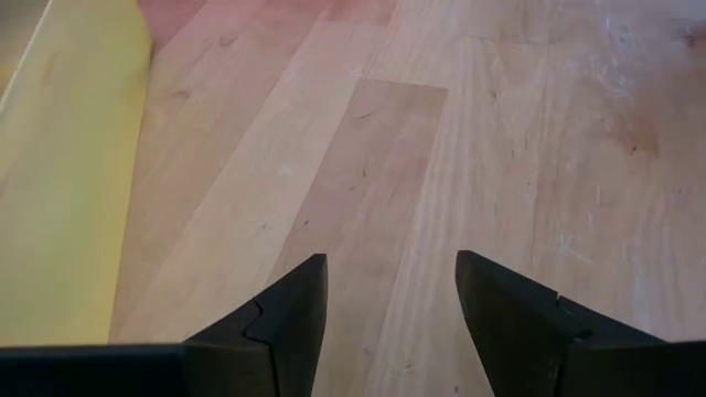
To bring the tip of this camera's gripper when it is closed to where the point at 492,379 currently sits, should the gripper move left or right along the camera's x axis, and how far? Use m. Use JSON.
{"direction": "right", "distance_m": 0.023}

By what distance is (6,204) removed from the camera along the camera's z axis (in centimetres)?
10.4

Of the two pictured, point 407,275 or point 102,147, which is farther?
point 102,147

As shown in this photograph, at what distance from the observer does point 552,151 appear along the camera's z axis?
158 millimetres

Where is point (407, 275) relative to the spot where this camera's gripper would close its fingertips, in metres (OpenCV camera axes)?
(0.009, 0.008, 0.025)

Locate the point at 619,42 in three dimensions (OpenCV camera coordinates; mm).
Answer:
(143, -87, 191)

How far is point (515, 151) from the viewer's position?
16.0cm

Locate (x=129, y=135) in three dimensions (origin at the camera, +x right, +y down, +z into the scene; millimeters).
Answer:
(-117, -35, 183)

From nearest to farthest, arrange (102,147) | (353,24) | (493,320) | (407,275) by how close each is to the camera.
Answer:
(493,320), (407,275), (102,147), (353,24)

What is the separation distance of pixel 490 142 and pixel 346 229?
7.8 cm

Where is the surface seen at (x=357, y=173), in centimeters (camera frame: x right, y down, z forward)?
(0.1, -1.3, 16.3)

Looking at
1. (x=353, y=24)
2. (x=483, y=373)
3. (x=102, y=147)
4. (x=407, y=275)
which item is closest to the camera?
(x=483, y=373)

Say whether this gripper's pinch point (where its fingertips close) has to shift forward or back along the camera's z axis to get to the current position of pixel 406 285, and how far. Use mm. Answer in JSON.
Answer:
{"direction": "forward", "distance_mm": 23}

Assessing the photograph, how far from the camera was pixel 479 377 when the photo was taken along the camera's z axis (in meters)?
0.114

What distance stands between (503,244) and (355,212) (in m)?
0.060

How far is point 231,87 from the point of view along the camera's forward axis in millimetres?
208

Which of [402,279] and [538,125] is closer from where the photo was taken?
[402,279]

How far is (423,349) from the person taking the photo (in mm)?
120

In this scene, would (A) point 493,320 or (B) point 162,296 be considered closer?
(A) point 493,320

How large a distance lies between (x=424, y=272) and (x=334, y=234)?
3.9cm

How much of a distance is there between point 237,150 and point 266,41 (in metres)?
0.092

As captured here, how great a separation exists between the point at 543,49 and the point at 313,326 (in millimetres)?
195

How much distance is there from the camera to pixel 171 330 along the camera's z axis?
0.133 meters

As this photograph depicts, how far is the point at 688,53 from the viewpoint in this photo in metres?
0.181

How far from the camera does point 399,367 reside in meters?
0.118

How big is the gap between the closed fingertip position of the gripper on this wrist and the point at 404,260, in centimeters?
3.0

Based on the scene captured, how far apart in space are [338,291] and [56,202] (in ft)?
0.340
